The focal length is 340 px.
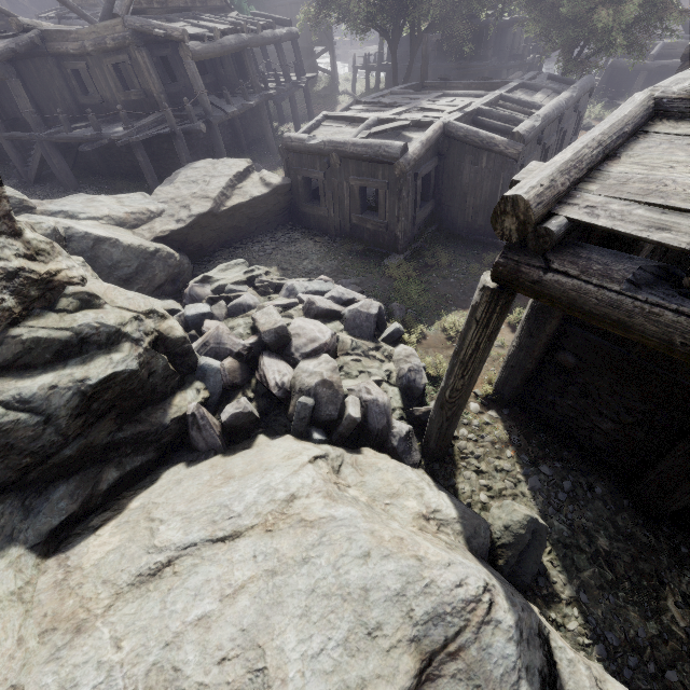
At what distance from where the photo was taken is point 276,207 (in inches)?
480

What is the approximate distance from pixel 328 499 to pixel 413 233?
29.7 feet

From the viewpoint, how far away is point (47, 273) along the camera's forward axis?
4648 mm

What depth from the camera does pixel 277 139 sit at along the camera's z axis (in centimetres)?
2100

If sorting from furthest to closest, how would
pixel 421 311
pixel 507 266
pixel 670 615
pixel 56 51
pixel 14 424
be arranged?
pixel 56 51 > pixel 421 311 > pixel 670 615 > pixel 14 424 > pixel 507 266

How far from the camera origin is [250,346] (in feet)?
21.2

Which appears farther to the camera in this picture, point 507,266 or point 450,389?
point 450,389

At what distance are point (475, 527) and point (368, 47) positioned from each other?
70.1m

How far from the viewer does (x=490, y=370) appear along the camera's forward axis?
741 centimetres

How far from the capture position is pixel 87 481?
15.2ft

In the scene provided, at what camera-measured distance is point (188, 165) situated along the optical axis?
12734mm

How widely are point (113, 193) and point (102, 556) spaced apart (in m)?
16.7

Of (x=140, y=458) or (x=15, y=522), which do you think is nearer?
(x=15, y=522)

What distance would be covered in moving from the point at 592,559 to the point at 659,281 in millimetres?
4345

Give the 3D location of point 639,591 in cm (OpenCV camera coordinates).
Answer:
(390, 326, 456)

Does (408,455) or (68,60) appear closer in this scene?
(408,455)

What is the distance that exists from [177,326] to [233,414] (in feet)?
6.47

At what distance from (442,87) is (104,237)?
15554 mm

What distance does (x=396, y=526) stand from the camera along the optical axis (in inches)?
151

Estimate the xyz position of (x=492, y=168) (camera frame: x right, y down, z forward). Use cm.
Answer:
(432, -518, 1013)

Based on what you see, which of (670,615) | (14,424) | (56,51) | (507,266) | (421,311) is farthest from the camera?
(56,51)

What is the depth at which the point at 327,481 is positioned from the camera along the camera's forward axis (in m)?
4.55

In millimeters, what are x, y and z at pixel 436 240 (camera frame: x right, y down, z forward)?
(3115, -3557, 11797)
